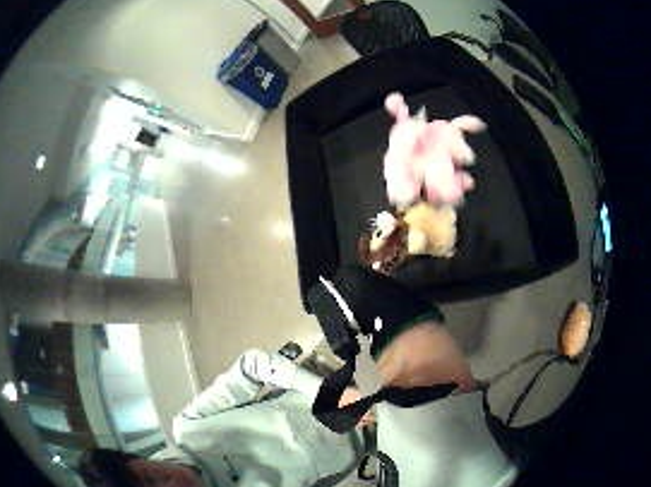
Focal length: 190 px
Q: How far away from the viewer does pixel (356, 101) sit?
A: Estimated at 0.33 m.
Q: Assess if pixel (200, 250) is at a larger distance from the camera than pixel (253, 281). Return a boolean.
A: True
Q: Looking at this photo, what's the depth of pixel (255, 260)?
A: Pixel (255, 260) sits about 1.54 m away.
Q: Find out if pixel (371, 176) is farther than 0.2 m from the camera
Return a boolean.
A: True
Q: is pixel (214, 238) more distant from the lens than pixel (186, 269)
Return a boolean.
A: False
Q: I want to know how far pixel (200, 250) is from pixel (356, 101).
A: Roughly 2.51 m in a straight line.
